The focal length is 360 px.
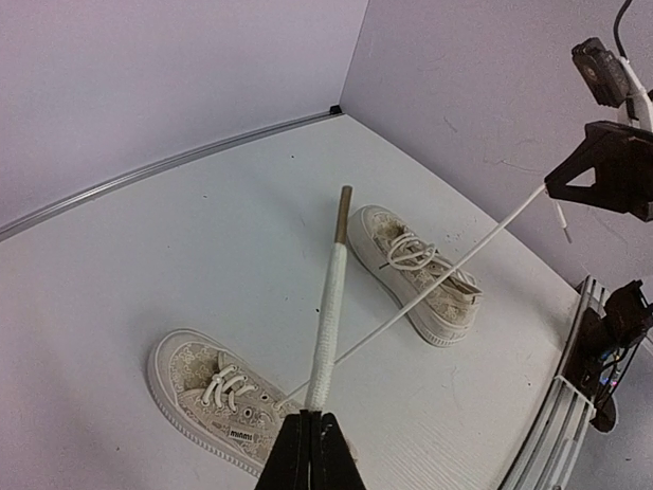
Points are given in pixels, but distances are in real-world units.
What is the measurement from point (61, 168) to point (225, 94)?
33.4 centimetres

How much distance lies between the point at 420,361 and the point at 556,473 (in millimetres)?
262

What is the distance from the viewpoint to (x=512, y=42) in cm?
56.0

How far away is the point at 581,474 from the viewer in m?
0.350

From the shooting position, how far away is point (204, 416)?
298 mm

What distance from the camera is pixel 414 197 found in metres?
0.695

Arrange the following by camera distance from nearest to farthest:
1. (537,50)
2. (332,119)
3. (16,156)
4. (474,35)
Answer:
(16,156) → (537,50) → (474,35) → (332,119)

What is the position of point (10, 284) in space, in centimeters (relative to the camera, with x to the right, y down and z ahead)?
(-43.5, 5.5, 36.1)

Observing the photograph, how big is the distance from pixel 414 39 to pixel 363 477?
808mm

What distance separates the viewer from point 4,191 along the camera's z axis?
1.327 feet

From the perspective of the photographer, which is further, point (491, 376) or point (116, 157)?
point (116, 157)

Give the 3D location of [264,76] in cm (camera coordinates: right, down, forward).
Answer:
(-12.6, -34.4, 67.5)

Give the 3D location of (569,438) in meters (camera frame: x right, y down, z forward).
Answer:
(0.356, 0.280, 0.390)

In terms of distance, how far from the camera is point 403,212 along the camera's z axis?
0.655 metres

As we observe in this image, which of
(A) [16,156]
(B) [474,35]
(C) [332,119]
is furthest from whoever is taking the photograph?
(C) [332,119]

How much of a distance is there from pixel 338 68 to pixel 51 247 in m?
0.731

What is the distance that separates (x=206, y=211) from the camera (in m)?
0.540

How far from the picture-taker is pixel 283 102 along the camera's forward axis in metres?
0.764

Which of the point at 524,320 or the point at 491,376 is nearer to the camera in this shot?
the point at 491,376

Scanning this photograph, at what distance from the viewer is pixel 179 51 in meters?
0.501

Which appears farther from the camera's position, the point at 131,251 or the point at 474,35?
the point at 474,35

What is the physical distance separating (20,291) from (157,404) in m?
0.256

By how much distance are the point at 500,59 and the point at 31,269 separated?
88.3cm
